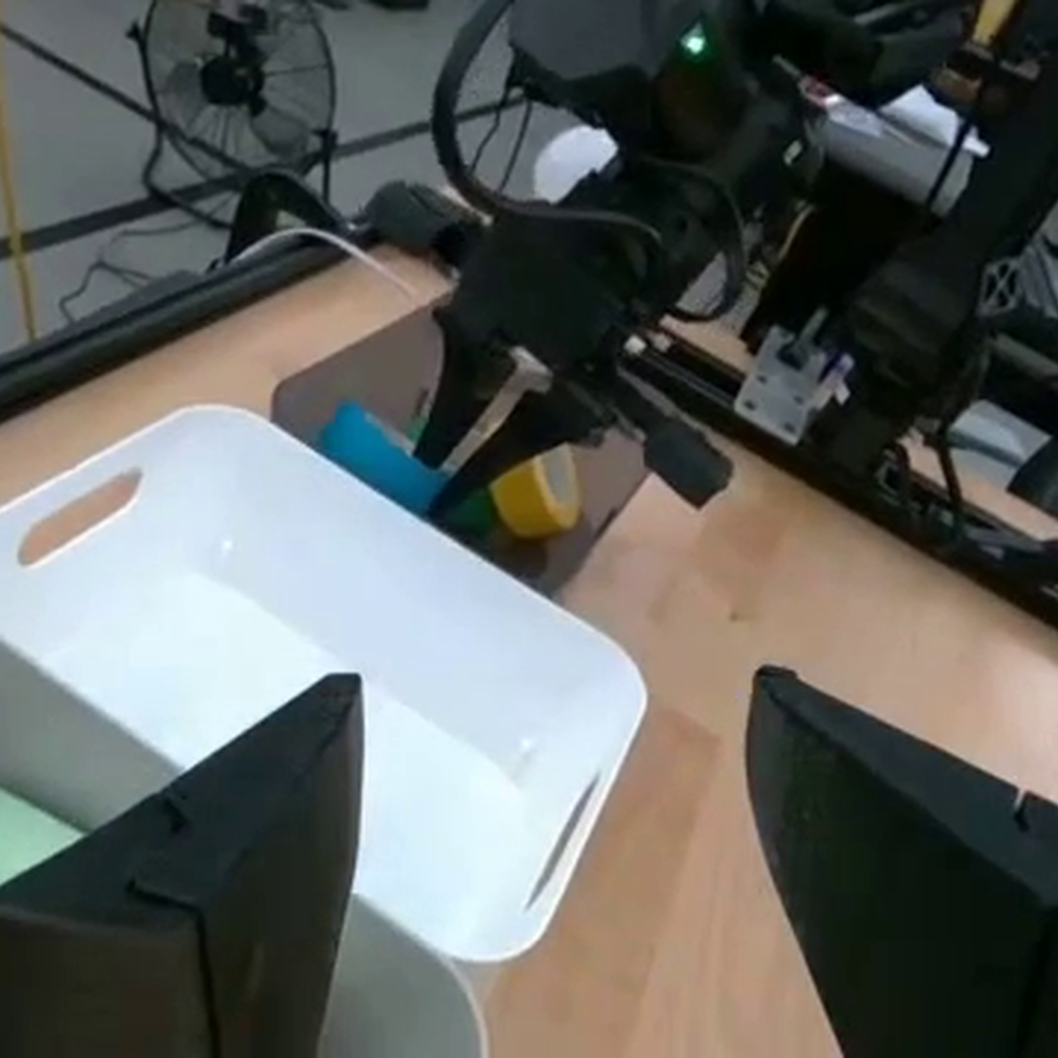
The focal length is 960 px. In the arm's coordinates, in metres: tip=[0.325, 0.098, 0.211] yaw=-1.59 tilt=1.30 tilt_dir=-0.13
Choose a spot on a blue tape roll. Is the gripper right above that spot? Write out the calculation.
Blue tape roll: pixel (357, 442)
Spot straight below the gripper: below the picture
Gap right in the picture ≈ -0.005 m
Gap up in the picture ≈ 0.271 m
Picture right, in the arm's axes = (cos(yaw), sin(yaw)) = (cos(-1.59), sin(-1.59)) = (-0.019, -1.000)
Picture up, in the arm's axes = (-sin(yaw), cos(yaw)) = (1.000, -0.019)
Move = gap right * picture right + gap up * picture up = -0.005 * (-0.019, -1.000) + 0.271 * (1.000, -0.019) = (0.271, 0.000) m
Target = tip + move = (0.325, 0.098) + (0.271, 0.000) = (0.596, 0.098) m
Distance to move = sqrt(0.271^2 + 0.000^2) = 0.271 m
Lined up (within 0.02 m)? 0.271 >= 0.02, so no
